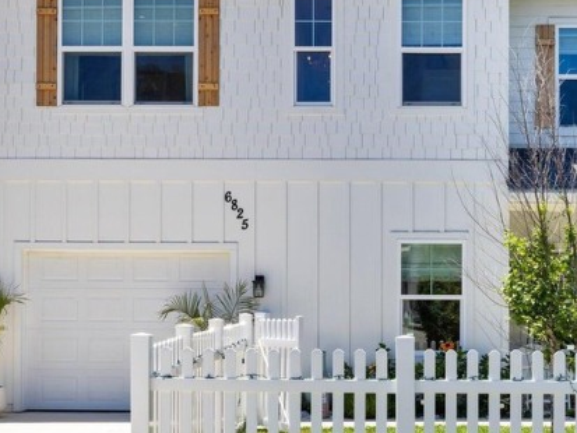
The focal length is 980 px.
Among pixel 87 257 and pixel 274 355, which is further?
pixel 87 257

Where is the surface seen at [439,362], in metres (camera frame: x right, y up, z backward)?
(1.78, -1.73, -11.41)

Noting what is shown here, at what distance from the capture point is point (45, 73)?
11.9 m

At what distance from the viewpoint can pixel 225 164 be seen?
38.5ft

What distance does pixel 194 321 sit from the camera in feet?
37.5

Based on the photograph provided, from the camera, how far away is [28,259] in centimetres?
1197

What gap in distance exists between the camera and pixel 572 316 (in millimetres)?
7342

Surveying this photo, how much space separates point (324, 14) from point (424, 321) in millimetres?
3918

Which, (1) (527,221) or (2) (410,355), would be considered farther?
(1) (527,221)

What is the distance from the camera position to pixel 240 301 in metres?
11.6

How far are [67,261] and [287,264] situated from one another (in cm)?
264

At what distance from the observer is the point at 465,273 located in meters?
11.6

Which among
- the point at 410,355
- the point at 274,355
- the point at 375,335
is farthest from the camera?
the point at 375,335

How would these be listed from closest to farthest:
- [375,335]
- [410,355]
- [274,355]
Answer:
1. [410,355]
2. [274,355]
3. [375,335]

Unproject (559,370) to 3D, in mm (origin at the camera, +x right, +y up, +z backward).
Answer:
(1690, -964, -5965)

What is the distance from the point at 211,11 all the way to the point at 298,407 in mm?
6756

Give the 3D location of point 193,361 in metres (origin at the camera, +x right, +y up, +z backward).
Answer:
(-0.62, -0.95, -6.46)

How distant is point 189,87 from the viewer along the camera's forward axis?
39.1 ft

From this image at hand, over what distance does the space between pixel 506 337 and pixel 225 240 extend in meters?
3.56

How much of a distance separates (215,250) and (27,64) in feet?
10.4

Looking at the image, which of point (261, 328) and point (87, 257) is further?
point (87, 257)

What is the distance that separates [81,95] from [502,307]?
18.6 ft

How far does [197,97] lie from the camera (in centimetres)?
1184
